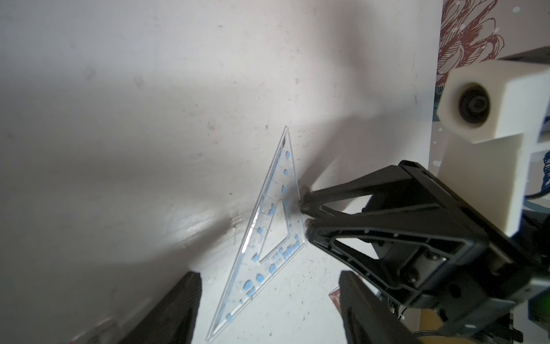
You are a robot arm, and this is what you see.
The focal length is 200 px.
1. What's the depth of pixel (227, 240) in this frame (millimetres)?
Around 108 mm.
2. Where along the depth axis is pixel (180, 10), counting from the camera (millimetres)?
Around 76 mm.
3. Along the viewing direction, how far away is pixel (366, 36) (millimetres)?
Around 195 mm.
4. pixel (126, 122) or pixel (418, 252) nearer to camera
Pixel (126, 122).
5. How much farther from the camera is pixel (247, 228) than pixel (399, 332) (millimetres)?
Around 56 mm.
